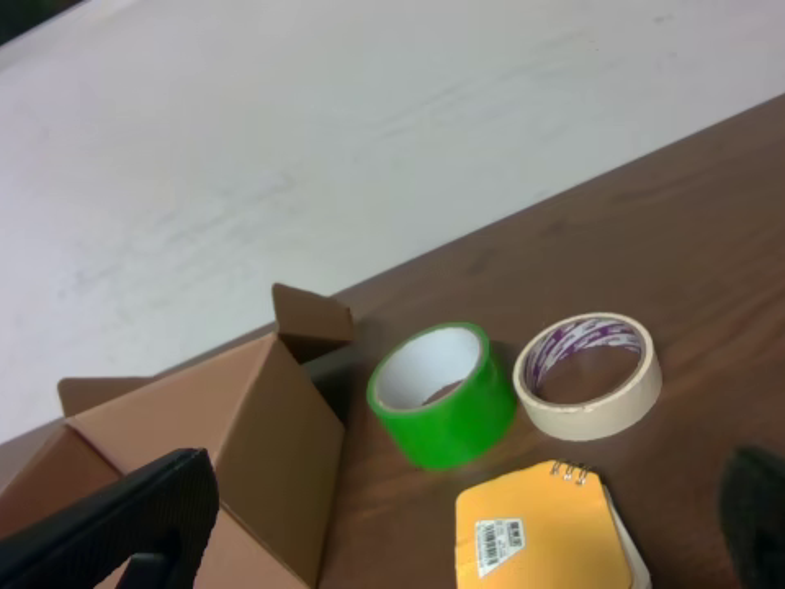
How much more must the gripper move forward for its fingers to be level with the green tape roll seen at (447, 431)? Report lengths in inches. 7.3
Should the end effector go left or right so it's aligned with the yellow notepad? right
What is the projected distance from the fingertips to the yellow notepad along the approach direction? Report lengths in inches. 4.3
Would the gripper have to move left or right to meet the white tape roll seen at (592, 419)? right
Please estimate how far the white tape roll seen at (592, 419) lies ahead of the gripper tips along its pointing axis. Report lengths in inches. 6.8
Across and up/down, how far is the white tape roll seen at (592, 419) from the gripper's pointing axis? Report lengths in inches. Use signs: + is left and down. -2.9, +4.7
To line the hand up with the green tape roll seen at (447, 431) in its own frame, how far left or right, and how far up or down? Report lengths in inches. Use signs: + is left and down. +0.4, +5.4
